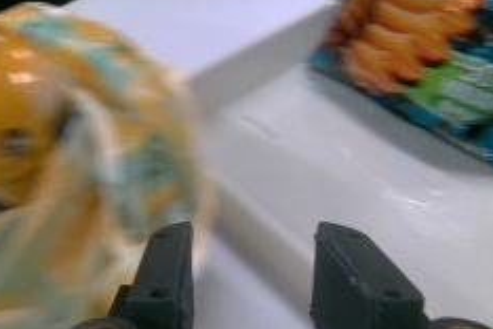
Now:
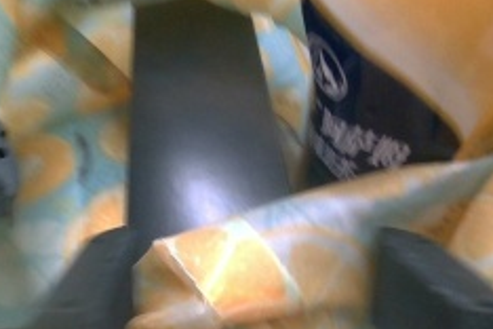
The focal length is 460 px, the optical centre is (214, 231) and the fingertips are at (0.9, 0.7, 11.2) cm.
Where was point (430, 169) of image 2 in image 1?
[1, 215]
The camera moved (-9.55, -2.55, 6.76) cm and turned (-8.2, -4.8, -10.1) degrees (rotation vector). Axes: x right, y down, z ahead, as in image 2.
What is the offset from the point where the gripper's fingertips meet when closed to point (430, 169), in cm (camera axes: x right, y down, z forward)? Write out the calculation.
Match in image 1: (1, 215)
Lens distortion: small
Without the rotation = (1, 215) rotated by (8.2, 4.8, 10.1) degrees = (54, 117)
Disparity in x = 54 − 430 = -376 px
Pixels from centre = 54 − 214 = -160 px
Depth = (focal length × move right − pixels from centre × move ahead) ÷ disparity = (460 × (-9.55) − (-160) × 6.76) ÷ (-376) = (-4393 − (-1081.6)) ÷ (-376) = -3311.4 ÷ (-376) = 8.8 cm
Right of the camera = (x − centre x) × depth ÷ focal length = (430 − 214) × 8.8 ÷ 460 = 4.1 cm
Down from the camera = (y − centre y) × depth ÷ focal length = (169 − 231) × 8.8 ÷ 460 = -1.2 cm
Offset = (right, down, depth) − fingertips = (4.1, -1.2, 8.8) − (0.9, 0.7, 11.2) = (3.2, -1.9, -2.4) cm
Is that point where the fingertips would close? no
